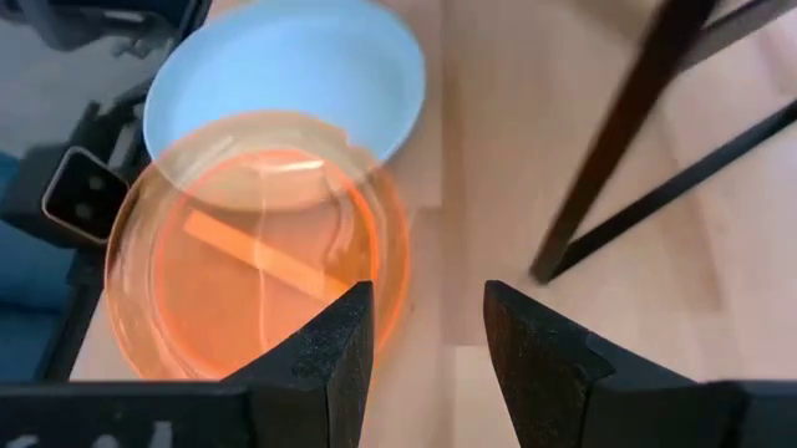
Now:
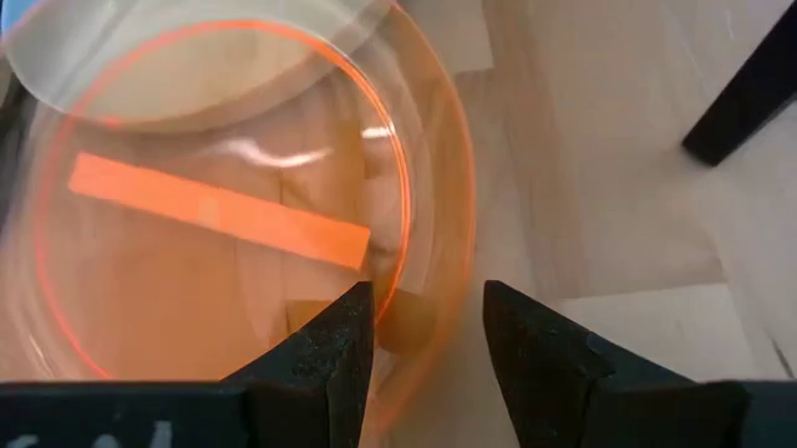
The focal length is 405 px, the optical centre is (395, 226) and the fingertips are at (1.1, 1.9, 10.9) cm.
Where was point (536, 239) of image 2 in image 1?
[445, 308]
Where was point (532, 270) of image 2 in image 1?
[441, 325]
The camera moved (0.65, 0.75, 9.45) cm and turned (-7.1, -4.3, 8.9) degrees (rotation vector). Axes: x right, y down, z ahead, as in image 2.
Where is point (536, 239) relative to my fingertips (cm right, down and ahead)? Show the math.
In image 1: (445, 308)
Lens distortion: small
With the camera's turn undone = (445, 308) rotated by (7.1, 4.3, -8.9) degrees = (483, 247)
Shift in x = 483 - 536 = -53 px
Pixels from centre = 483 - 395 = 88 px
Depth = (focal length · move right - pixels from centre · move ahead) / shift = (405 · 0.65 - 88 · 9.45) / (-53) = (263.25 - 831.6) / (-53) = -568.35 / (-53) = 10.7 cm
Right of the camera = (x - centre x) · depth / focal length = (536 - 395) · 10.7 / 405 = 3.7 cm
Down from the camera = (y - centre y) · depth / focal length = (239 - 226) · 10.7 / 405 = 0.3 cm
From the fingertips = (right, down, depth) - fingertips = (3.7, 0.3, 10.7) - (1.1, 1.9, 10.9) = (2.6, -1.6, -0.2) cm
Between the fingers? maybe
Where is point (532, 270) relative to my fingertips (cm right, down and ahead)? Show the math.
In image 1: (441, 325)
Lens distortion: small
With the camera's turn undone = (441, 325) rotated by (7.1, 4.3, -8.9) degrees = (482, 264)
Shift in x = 482 - 532 = -50 px
Pixels from centre = 482 - 395 = 87 px
Depth = (focal length · move right - pixels from centre · move ahead) / shift = (405 · 0.65 - 87 · 9.45) / (-50) = (263.25 - 822.15) / (-50) = -558.9 / (-50) = 11.2 cm
Right of the camera = (x - centre x) · depth / focal length = (532 - 395) · 11.2 / 405 = 3.8 cm
Down from the camera = (y - centre y) · depth / focal length = (270 - 226) · 11.2 / 405 = 1.2 cm
From the fingertips = (right, down, depth) - fingertips = (3.8, 1.2, 11.2) - (1.1, 1.9, 10.9) = (2.7, -0.7, 0.3) cm
Between the fingers? maybe
